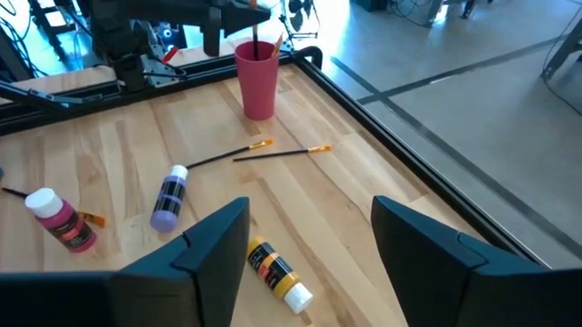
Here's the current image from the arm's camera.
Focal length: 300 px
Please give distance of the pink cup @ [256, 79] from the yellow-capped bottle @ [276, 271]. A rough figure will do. 32 centimeters or so.
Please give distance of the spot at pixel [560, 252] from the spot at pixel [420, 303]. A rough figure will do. 176 centimeters or so.
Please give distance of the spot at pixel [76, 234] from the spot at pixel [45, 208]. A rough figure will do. 6 centimeters or so.
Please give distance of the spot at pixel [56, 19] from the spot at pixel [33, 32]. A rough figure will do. 25 centimeters or so.
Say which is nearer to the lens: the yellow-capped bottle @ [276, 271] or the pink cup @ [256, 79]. That's the yellow-capped bottle.
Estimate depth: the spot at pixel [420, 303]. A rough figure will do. Looks like 8 centimeters.
